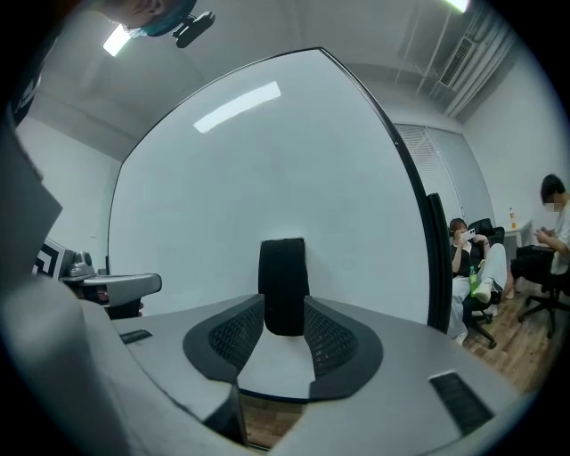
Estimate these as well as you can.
Pixel x=166, y=221 sits 23.7 cm from the camera.
From pixel x=347, y=158 to pixel x=388, y=228 it is 10.9 cm.
From the camera's viewpoint, the closer of pixel x=248, y=227 and pixel x=388, y=228 is pixel x=388, y=228.
Pixel x=347, y=158 sits 16.8 cm from the camera.
The distance from the camera to pixel x=376, y=240 is 14.9 cm.
From the lens, pixel x=338, y=208 is about 16.4 cm away.
Seen from the camera, pixel x=374, y=280 lies at a depth of 14.3 cm.
